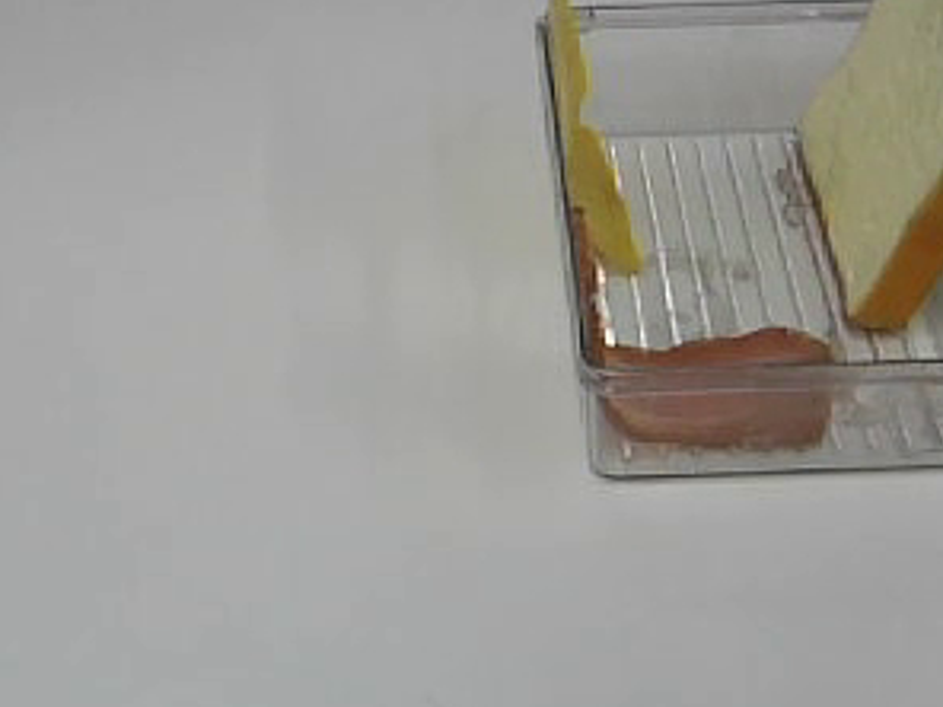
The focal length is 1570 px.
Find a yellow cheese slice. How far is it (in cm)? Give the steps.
Pixel: (587, 170)
Opposite edges: (548, 5), (619, 273)
Size in pixels = sqrt((619 - 548)^2 + (273 - 5)^2) = 277 px
Physical size ≈ 9.2 cm
Distance from the camera = focal length * physical size / size in pixels = 1570 * 9.2 / 277 = 52.1 cm
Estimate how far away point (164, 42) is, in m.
0.622
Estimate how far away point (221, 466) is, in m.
0.477
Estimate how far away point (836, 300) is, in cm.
53.0
